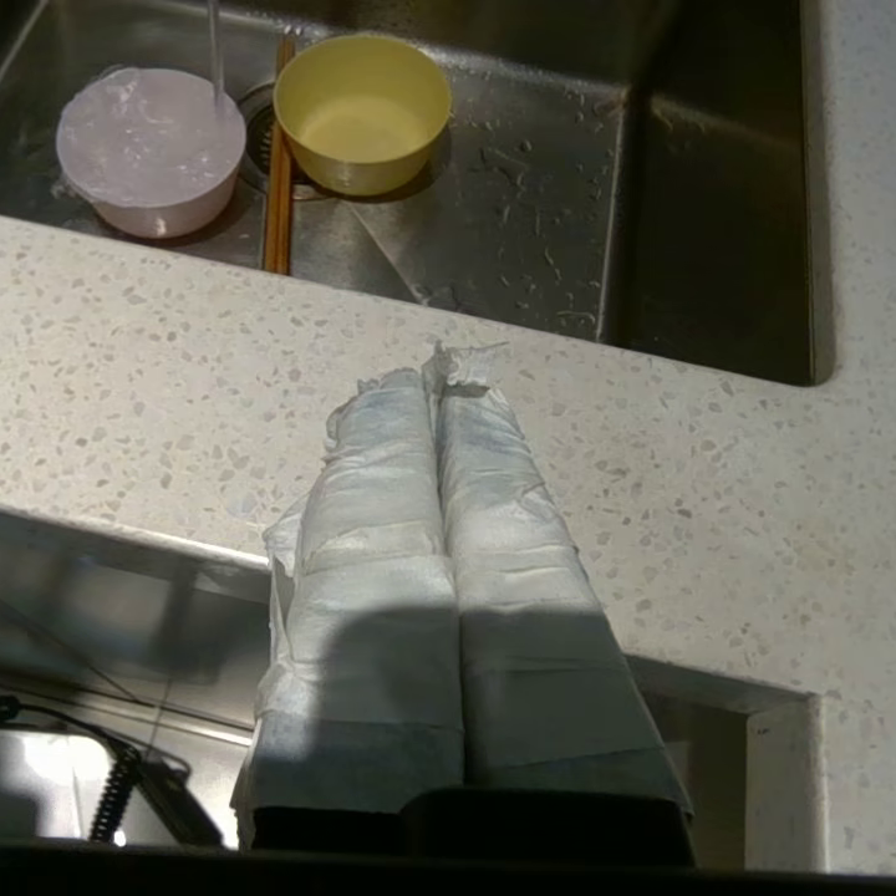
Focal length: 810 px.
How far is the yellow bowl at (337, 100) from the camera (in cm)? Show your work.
Physical size ≈ 12.0 cm
Edge pixels: (281, 72), (430, 149)
Size in pixels = √((430 - 281)² + (149 - 72)²) = 168 px
Depth = focal length × physical size / size in pixels = 810 × 12.0 / 168 = 57.9 cm
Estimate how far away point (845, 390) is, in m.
0.25
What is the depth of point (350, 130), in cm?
58.0
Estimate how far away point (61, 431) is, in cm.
23.4
